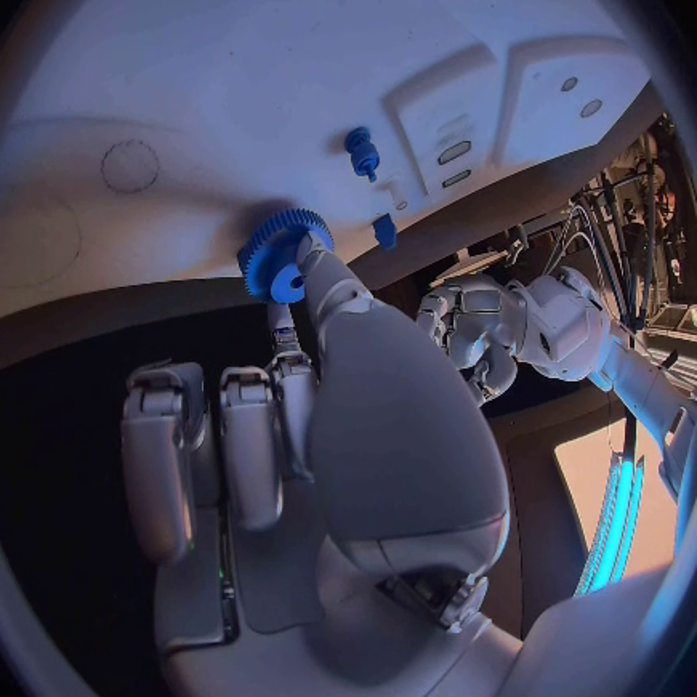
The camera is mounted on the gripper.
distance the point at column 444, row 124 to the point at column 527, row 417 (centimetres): 308.1
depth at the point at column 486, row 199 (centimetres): 21.6
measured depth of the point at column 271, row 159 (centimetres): 7.8
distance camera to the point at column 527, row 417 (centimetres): 210.7
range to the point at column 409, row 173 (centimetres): 12.9
